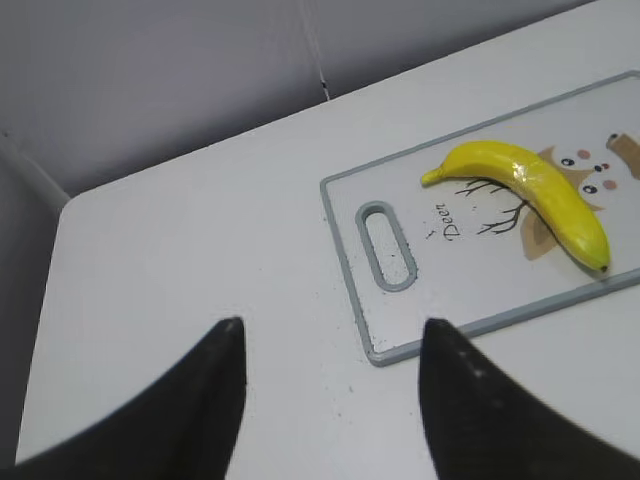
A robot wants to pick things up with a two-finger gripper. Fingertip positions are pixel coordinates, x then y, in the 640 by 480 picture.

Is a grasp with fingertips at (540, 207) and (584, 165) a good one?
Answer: No

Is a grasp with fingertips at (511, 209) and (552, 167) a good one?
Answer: Yes

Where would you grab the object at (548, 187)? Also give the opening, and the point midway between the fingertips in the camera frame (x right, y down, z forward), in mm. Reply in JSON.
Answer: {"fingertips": [[495, 206], [554, 160]], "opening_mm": 72, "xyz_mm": [186, -39, 451]}

